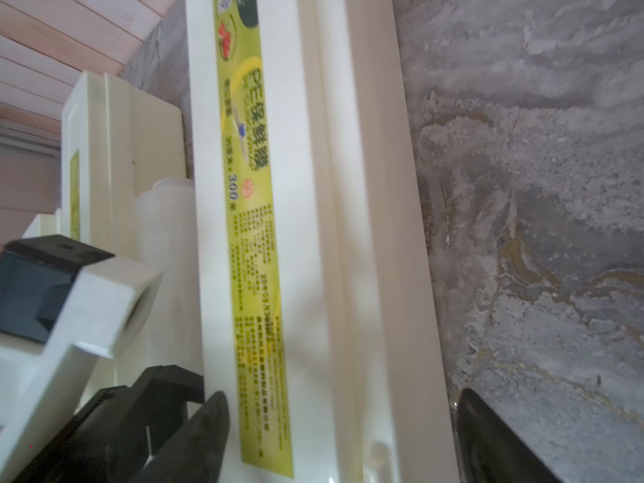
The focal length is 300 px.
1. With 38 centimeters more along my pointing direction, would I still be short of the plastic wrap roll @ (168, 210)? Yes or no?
No
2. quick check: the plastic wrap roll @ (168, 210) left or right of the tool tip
left
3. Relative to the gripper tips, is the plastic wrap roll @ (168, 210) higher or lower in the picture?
Higher
